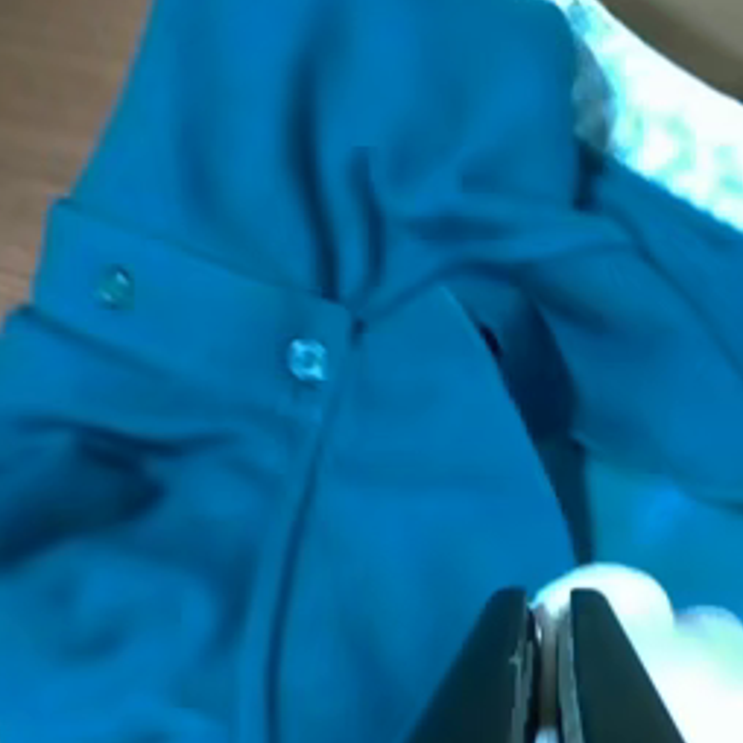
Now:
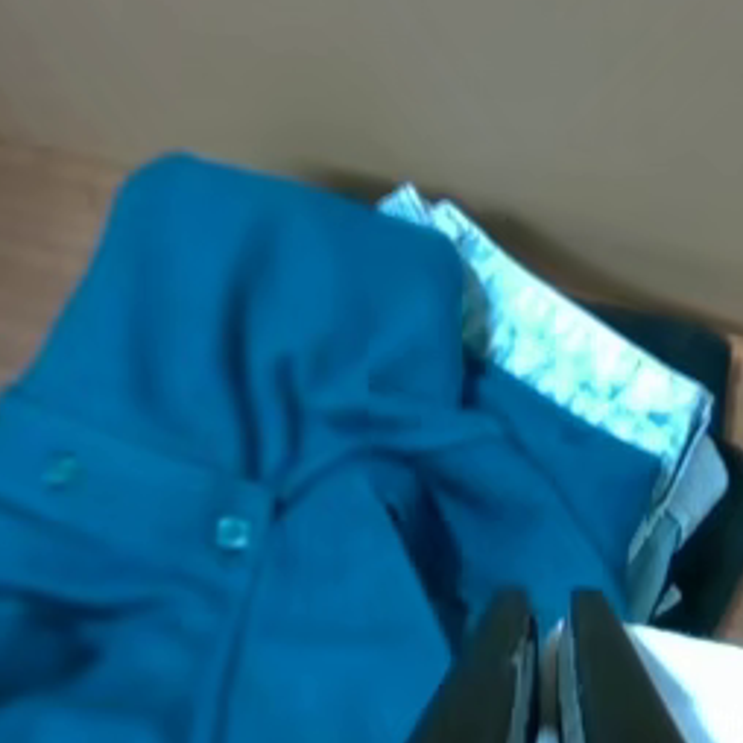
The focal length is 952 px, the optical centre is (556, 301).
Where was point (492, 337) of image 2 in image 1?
[613, 130]
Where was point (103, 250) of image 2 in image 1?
[152, 34]
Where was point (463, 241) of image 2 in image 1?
[576, 12]
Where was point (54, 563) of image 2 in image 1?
[110, 391]
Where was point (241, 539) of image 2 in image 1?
[315, 368]
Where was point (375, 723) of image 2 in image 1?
[471, 584]
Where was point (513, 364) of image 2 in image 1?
[639, 160]
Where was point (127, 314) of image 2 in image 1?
[180, 107]
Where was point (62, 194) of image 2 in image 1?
[139, 2]
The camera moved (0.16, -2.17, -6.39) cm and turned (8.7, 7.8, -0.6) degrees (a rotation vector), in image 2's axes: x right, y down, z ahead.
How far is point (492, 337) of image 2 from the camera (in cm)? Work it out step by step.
In image 1: (613, 130)
Lens distortion: small
Corrected for the turn = (613, 130) rotated by (-8.7, -7.8, 0.6) degrees = (484, 276)
Parallax in y = 276 − 337 = -61 px
Pixels from centre = 276 − 301 = -25 px
Depth = (focal length × move down − pixels from centre × move ahead) ÷ parallax = (952 × (-2.17) − (-25) × (-6.39)) ÷ (-61) = (-2065.84 − 159.75) ÷ (-61) = -2225.59 ÷ (-61) = 36.5 cm
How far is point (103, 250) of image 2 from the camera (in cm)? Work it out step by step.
In image 1: (152, 34)
Lens distortion: small
Corrected for the turn = (152, 34) rotated by (-8.7, -7.8, 0.6) degrees = (7, 167)
Parallax in x = 7 − 103 = -96 px
Pixels from centre = 7 − 556 = -549 px
Depth = (focal length × move right − pixels from centre × move ahead) ÷ parallax = (952 × 0.16 − (-549) × (-6.39)) ÷ (-96) = (152.32 − 3508.11) ÷ (-96) = -3355.79 ÷ (-96) = 35.0 cm
